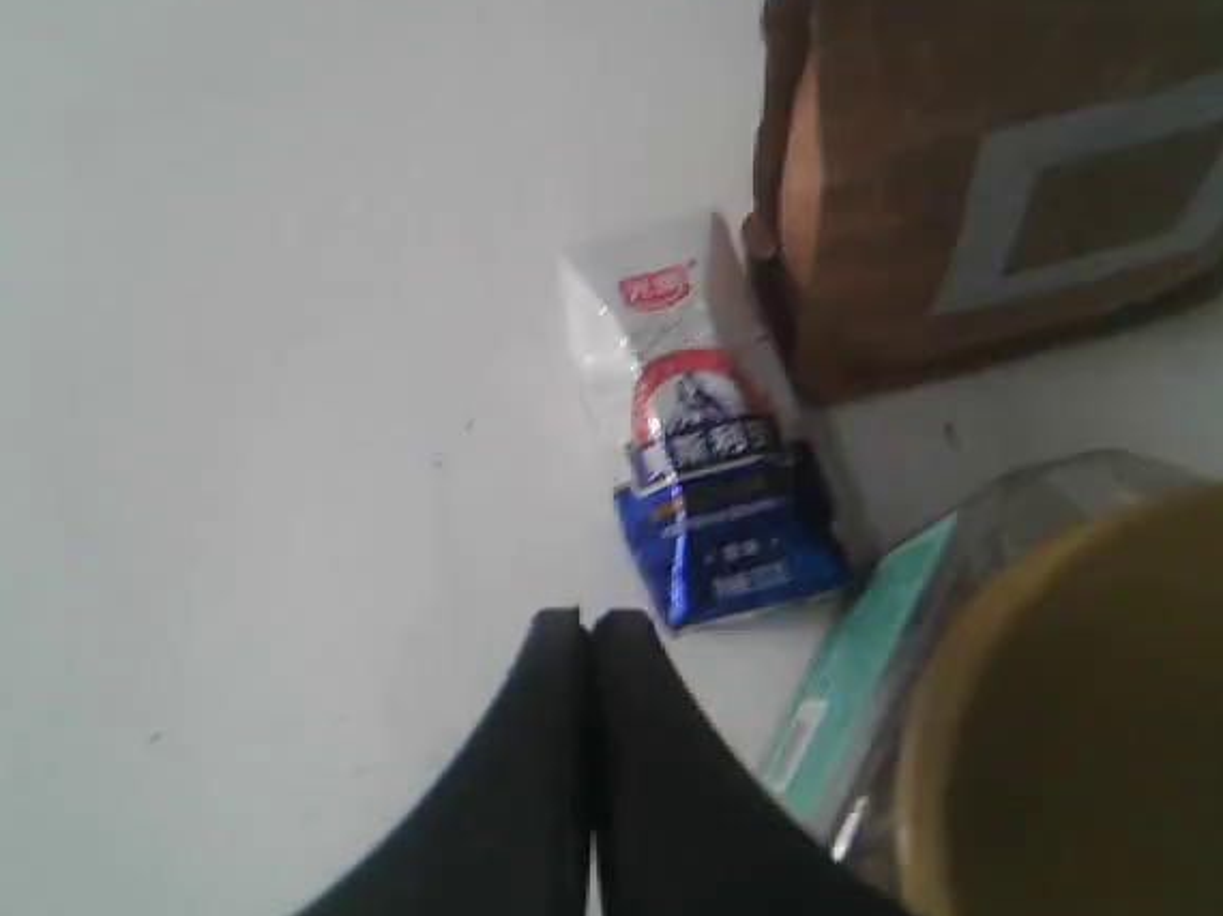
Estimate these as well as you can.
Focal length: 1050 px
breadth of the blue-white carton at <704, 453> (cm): 4.9
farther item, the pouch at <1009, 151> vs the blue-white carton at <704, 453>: blue-white carton
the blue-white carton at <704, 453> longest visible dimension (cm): 10.1
